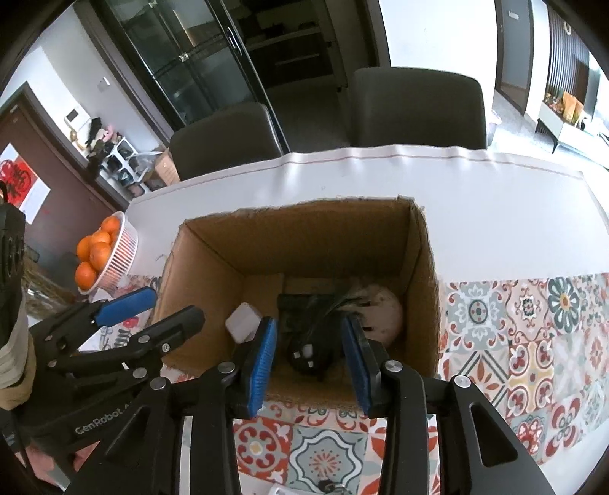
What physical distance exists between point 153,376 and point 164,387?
2.3 centimetres

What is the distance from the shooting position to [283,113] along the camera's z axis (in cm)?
206.4

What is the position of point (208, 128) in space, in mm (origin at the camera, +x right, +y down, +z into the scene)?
(-261, -350, 505)

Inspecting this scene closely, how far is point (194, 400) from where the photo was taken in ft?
0.203

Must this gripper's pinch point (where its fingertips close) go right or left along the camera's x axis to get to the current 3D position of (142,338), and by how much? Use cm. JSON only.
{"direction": "left", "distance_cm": 8.6}

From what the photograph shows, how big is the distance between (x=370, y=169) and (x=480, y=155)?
0.809ft

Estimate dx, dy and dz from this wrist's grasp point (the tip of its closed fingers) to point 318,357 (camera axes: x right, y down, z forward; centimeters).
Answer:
(0.9, 6.3, 10.3)

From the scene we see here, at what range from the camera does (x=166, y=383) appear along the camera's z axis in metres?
0.063

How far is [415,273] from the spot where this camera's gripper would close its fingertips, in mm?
110

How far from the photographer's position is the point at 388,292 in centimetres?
23.5

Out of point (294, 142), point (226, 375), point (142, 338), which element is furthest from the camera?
point (294, 142)

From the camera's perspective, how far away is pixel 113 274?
0.421 m

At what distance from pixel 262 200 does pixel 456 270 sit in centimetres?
35.3

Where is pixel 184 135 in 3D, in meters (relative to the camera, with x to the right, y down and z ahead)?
(-0.350, -0.360, 0.528)

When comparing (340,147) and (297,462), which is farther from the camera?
(340,147)

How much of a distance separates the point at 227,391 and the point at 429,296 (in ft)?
0.423

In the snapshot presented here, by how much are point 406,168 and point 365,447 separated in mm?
439

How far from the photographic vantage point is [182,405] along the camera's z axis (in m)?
0.061

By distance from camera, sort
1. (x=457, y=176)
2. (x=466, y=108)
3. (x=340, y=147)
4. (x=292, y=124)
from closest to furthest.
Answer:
1. (x=457, y=176)
2. (x=466, y=108)
3. (x=340, y=147)
4. (x=292, y=124)

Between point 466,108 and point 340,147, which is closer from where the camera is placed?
point 466,108

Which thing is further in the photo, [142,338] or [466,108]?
[466,108]

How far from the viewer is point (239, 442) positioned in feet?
0.784

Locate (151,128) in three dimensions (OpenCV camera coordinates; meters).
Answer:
(-1.127, -0.960, 1.206)

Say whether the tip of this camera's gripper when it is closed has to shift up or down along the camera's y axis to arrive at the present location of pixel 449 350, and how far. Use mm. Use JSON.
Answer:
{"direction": "down", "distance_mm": 69}

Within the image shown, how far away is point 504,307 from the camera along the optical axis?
0.745ft

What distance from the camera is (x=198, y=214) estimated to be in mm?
475

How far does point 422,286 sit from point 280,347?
0.627 ft
